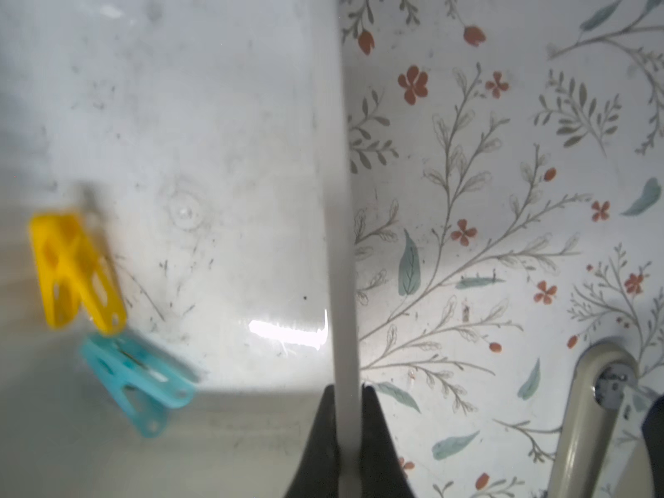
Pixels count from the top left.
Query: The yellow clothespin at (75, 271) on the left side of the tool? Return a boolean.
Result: true
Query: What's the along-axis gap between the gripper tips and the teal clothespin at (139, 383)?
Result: The teal clothespin at (139, 383) lies ahead of the gripper tips, along the gripper axis, by 1.2 inches.
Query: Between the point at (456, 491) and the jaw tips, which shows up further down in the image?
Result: In the image, the point at (456, 491) appears further down.
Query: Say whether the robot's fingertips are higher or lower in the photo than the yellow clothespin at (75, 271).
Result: In the photo, the robot's fingertips appear lower than the yellow clothespin at (75, 271).
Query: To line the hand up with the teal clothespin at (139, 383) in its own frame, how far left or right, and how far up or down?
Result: In gripper coordinates, pointing the fingers straight at the teal clothespin at (139, 383) calls for a shift of 4.1 inches to the left and 1.2 inches down.
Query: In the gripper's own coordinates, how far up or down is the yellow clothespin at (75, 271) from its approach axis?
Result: The up/down move of the end effector in its own frame that lines it up with the yellow clothespin at (75, 271) is 1.1 inches up.
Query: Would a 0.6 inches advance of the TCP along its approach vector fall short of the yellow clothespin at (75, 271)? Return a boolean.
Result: true
